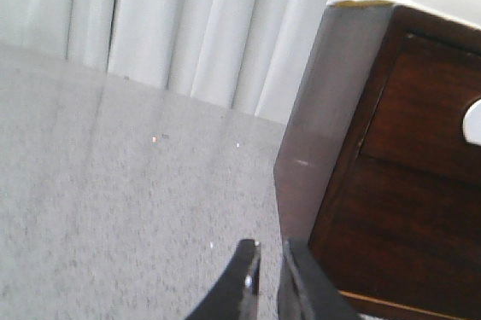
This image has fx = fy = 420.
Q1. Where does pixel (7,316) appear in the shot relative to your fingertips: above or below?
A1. below

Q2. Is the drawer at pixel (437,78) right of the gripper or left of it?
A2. right

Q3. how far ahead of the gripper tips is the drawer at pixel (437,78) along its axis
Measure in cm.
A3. 16.4

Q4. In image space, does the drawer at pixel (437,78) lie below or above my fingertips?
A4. above

